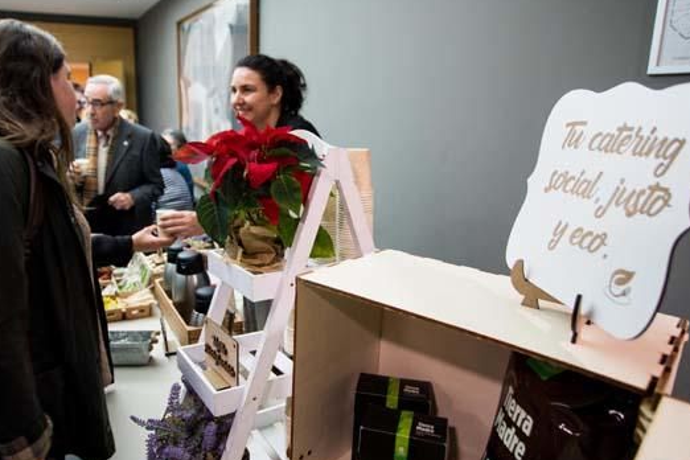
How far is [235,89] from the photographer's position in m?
1.80

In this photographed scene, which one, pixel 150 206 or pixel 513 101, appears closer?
pixel 513 101

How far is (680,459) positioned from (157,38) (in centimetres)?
625

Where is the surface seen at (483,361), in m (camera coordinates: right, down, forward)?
(0.26, 0.25, 0.95)

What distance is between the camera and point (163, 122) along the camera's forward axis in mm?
5677

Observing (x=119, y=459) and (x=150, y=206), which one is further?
(x=150, y=206)

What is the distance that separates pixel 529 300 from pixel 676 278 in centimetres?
91

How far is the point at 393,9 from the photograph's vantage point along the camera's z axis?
2.16m

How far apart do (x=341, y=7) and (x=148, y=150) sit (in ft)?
4.30

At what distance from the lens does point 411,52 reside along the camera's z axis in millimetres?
2095

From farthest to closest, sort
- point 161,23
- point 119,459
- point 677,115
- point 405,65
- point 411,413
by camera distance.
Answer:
point 161,23, point 405,65, point 119,459, point 411,413, point 677,115

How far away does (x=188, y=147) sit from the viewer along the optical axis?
0.87 meters

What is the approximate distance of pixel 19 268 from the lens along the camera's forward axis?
0.74 metres

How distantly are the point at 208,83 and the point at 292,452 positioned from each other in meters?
3.74

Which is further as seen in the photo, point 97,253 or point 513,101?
point 513,101

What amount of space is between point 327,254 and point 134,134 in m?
1.99

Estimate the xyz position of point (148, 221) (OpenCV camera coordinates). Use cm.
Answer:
(-113, -5, 254)

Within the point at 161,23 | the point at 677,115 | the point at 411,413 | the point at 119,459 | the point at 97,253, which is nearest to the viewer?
the point at 677,115

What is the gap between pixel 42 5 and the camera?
5.33 m

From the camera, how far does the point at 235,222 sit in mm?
895

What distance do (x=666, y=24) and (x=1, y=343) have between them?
1706 mm

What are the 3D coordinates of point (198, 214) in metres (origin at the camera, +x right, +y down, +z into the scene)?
(-0.29, -0.03, 0.89)

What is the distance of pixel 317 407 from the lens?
90 cm
